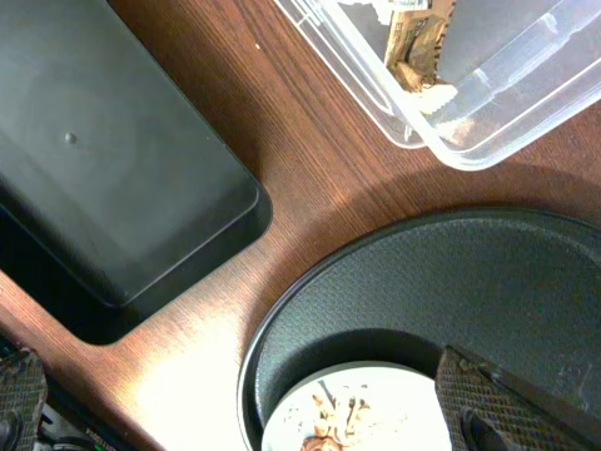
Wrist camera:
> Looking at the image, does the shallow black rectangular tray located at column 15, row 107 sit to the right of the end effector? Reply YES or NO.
NO.
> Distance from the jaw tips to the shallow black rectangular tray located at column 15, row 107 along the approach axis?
22.8 cm.
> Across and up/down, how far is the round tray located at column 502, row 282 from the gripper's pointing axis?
20.8 cm to the right and 10.9 cm down.
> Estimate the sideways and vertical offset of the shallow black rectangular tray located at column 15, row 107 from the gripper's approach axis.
16.3 cm to the left and 2.1 cm up.
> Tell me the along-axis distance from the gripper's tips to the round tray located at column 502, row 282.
19.8 cm.
